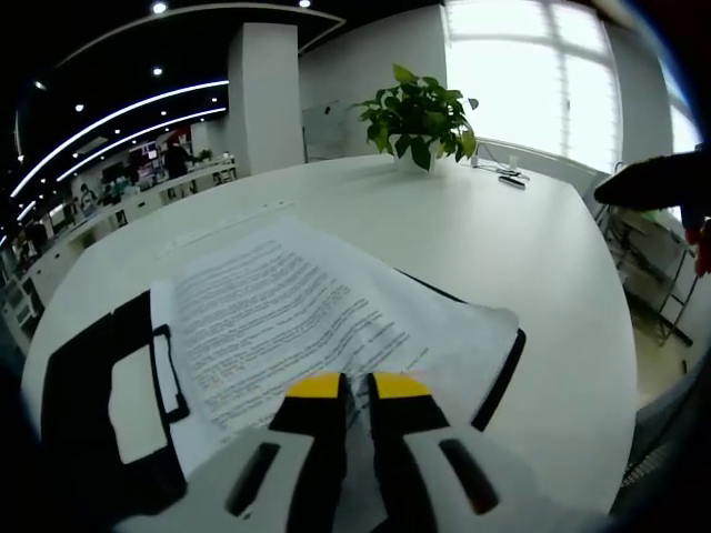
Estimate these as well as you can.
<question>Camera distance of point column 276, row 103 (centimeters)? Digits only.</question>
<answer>212.9</answer>
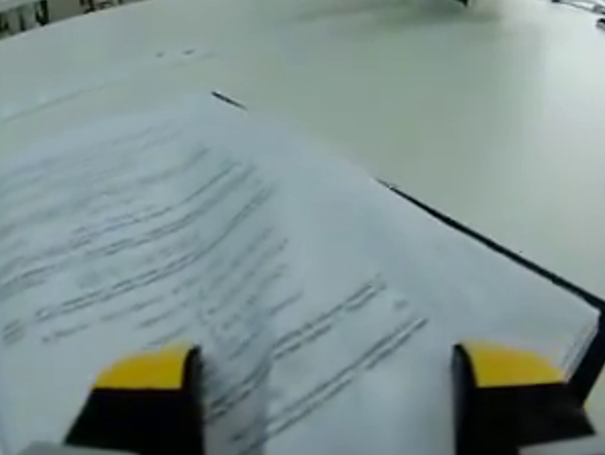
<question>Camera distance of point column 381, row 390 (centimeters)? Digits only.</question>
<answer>11.4</answer>
